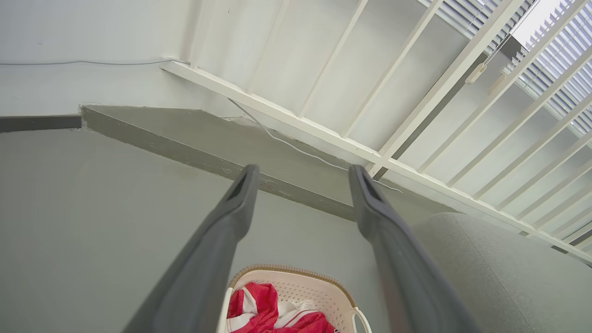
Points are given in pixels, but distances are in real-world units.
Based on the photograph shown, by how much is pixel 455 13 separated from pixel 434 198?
970mm

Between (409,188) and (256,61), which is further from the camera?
(409,188)

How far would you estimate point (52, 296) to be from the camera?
0.36m

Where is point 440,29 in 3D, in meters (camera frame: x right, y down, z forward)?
(0.566, -0.501, 0.843)

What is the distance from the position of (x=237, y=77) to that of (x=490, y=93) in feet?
3.17

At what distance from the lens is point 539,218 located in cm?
112.6

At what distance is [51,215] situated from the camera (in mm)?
452

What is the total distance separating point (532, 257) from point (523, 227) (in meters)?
0.81

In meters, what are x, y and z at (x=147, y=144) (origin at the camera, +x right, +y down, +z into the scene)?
(-0.455, -0.047, 0.691)

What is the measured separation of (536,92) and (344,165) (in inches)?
30.95

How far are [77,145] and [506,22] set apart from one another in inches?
50.63

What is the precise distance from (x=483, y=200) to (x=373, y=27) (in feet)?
3.19

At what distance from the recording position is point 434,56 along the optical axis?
903 mm

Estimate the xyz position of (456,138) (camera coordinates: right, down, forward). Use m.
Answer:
(0.634, -0.078, 0.861)

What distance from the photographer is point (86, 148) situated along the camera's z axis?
23.88 inches

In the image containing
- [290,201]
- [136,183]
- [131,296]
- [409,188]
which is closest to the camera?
[131,296]

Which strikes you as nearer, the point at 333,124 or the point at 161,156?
the point at 161,156

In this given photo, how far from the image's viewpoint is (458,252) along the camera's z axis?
56.4 centimetres

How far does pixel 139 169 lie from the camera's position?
2.094ft

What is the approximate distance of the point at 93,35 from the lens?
52.1cm

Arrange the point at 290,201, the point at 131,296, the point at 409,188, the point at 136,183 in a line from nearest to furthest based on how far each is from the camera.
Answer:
the point at 131,296 → the point at 136,183 → the point at 290,201 → the point at 409,188

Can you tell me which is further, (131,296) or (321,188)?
(321,188)

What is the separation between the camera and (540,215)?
112.1 centimetres
